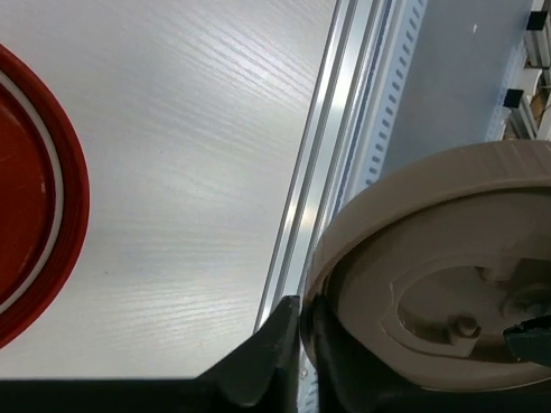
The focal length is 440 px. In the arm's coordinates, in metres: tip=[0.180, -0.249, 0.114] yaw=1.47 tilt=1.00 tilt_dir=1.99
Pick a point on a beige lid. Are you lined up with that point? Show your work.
Beige lid: pixel (491, 236)
Where the gripper would land if lowered vertically: (127, 235)
Error right in the picture ≈ 0.019 m
Error up in the picture ≈ 0.032 m
Picture right, in the arm's axes = (cos(yaw), sin(yaw)) = (cos(1.47), sin(1.47)) = (0.101, 0.995)
Picture up, in the arm's axes = (-sin(yaw), cos(yaw)) = (-0.995, 0.101)
Move = error right * picture right + error up * picture up = 0.019 * (0.101, 0.995) + 0.032 * (-0.995, 0.101) = (-0.030, 0.022) m
Goal = tip + move = (0.180, -0.249) + (-0.030, 0.022) = (0.150, -0.227) m
Length of the move = sqrt((-0.030)^2 + 0.022^2) = 0.037 m
Lined up (within 0.02 m)? 0.037 >= 0.02, so no
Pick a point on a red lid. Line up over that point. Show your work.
Red lid: pixel (12, 186)
Where the gripper would land if lowered vertically: (127, 235)
Error right in the picture ≈ -0.045 m
Error up in the picture ≈ 0.038 m
Picture right, in the arm's axes = (cos(yaw), sin(yaw)) = (cos(1.47), sin(1.47)) = (0.101, 0.995)
Picture up, in the arm's axes = (-sin(yaw), cos(yaw)) = (-0.995, 0.101)
Move = error right * picture right + error up * picture up = -0.045 * (0.101, 0.995) + 0.038 * (-0.995, 0.101) = (-0.042, -0.041) m
Goal = tip + move = (0.180, -0.249) + (-0.042, -0.041) = (0.138, -0.290) m
Length of the move = sqrt((-0.042)^2 + (-0.041)^2) = 0.059 m
Lined up already (within 0.02 m)? 0.059 >= 0.02, so no
